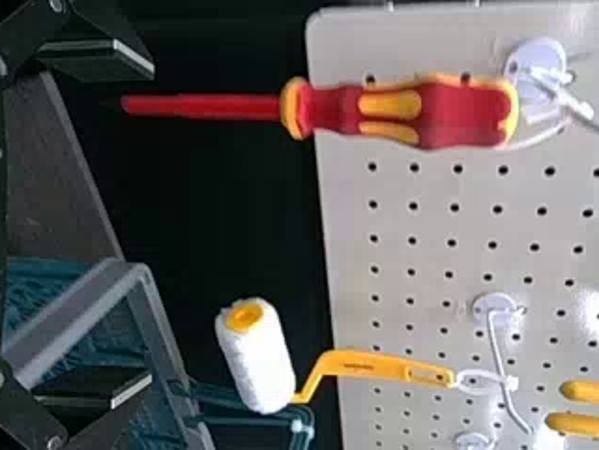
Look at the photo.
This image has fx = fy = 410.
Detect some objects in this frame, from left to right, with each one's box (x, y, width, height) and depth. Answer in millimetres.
- teal plastic crate: [4, 257, 181, 193]; 283 mm
- red yellow screwdriver: [120, 73, 399, 77]; 163 mm
- white paint roller: [215, 298, 81, 116]; 269 mm
- white wall hook: [474, 292, 59, 143]; 318 mm

